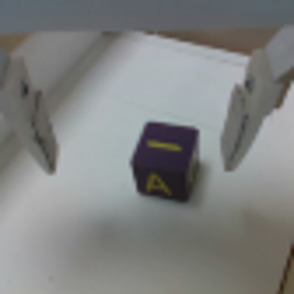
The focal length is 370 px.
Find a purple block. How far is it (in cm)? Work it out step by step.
Position in the image: (162, 159)
Edges: (160, 194), (170, 125)
Size in pixels = √((170 - 160)² + (194 - 125)²) = 70 px
True size ≈ 4.4 cm
Distance from the camera = focal length × true size / size in pixels = 370 × 4.4 / 70 = 23.3 cm
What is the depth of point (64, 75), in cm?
32.4
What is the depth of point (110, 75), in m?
0.32
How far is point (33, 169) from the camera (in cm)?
26.7
